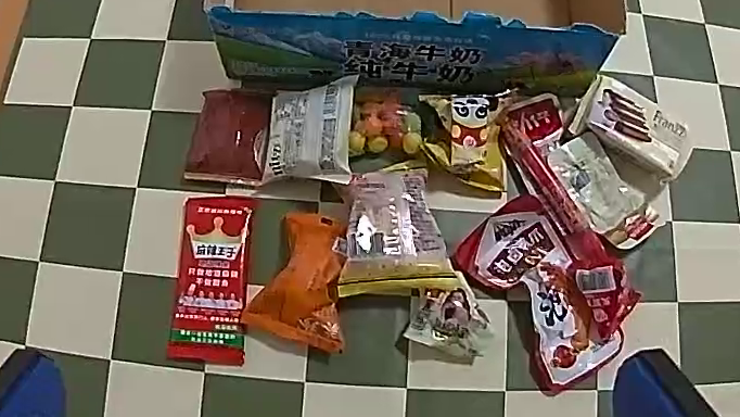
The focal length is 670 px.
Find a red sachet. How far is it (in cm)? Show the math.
Position in the image: (212, 280)
Edge pixels: (204, 365), (218, 196)
Apparent span = √((218 - 204)² + (365 - 196)²) = 170 px
Physical span ≈ 14.0 cm
Depth = focal length · physical span / apparent span = 670 · 14.0 / 170 = 55.2 cm
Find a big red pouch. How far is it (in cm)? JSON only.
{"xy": [555, 289], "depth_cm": 51.6}
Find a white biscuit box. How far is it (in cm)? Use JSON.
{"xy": [632, 127], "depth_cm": 55.9}
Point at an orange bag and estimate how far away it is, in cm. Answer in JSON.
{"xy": [302, 298], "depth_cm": 48.7}
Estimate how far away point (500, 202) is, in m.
0.560
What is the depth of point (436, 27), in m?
0.505
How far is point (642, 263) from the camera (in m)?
0.537
